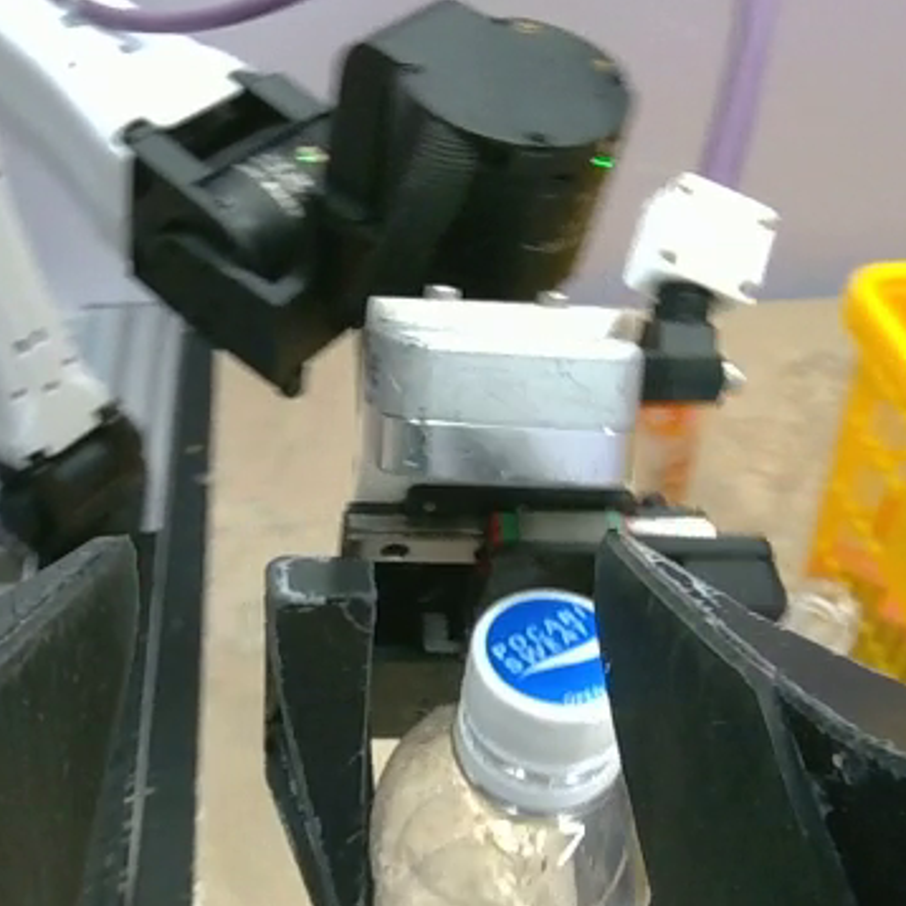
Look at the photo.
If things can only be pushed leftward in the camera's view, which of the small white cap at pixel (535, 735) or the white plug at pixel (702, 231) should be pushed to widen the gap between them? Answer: the small white cap
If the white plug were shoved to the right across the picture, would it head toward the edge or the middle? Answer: the edge
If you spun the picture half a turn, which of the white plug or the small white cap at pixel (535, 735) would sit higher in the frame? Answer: the small white cap
